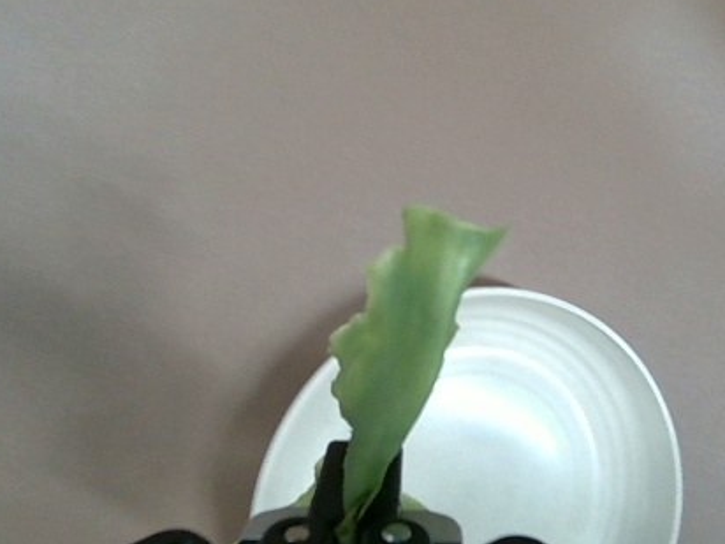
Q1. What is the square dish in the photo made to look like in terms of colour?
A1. The dish is round rather than square, and it is white.

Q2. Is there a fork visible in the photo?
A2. No, there is no fork visible in the photo.

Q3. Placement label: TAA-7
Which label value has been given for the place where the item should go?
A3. The item should go to the place labelled TAA-7.

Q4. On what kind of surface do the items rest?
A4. A plain, brownish-grey surface

Q5. What's the distance to the spot at <403, 342> from the camera position?
A5. About 139 mm.

